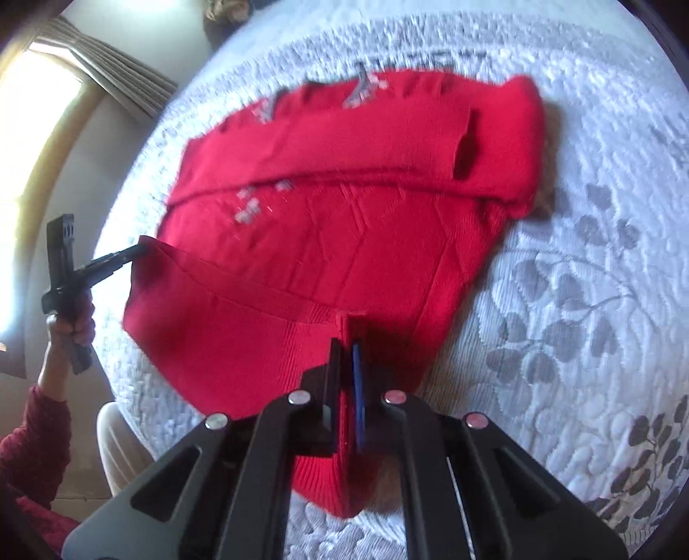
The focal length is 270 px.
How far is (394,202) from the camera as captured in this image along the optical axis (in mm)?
197

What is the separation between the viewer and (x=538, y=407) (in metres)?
0.11

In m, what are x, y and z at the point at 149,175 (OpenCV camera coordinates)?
(-0.481, -0.264, 0.478)

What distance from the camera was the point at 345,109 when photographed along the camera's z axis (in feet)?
0.84

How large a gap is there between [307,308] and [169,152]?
0.57m

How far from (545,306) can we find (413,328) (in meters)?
0.09

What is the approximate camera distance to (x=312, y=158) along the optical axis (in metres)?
0.25

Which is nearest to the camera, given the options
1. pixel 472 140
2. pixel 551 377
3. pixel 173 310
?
pixel 551 377

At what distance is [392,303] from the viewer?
0.17 meters

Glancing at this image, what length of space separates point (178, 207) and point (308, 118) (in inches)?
9.51

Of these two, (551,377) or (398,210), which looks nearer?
(551,377)

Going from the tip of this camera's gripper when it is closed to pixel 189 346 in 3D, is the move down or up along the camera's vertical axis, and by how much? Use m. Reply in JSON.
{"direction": "down", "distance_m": 0.029}

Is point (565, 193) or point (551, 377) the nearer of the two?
point (551, 377)

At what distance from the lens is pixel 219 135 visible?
0.36m

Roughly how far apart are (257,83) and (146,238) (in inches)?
14.15

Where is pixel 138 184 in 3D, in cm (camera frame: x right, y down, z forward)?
(-54.1, -26.0, 49.9)

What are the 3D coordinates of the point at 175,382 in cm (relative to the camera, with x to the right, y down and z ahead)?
(-18.7, 10.9, 23.3)

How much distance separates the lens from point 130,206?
48.0 centimetres

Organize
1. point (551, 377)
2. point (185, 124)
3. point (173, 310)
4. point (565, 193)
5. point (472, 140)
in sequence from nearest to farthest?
point (551, 377), point (565, 193), point (472, 140), point (173, 310), point (185, 124)

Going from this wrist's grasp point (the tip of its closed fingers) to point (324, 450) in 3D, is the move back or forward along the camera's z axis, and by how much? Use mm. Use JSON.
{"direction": "back", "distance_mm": 60}

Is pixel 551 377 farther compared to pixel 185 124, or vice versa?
pixel 185 124

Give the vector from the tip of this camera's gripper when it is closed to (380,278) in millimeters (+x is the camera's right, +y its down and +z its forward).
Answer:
(23, -40, 55)

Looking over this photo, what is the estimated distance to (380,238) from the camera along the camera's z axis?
7.62 inches

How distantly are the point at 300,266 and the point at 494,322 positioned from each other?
15.2 cm

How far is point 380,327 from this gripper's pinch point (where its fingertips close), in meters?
0.05

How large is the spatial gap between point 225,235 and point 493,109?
0.30 m

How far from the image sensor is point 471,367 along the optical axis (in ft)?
0.47
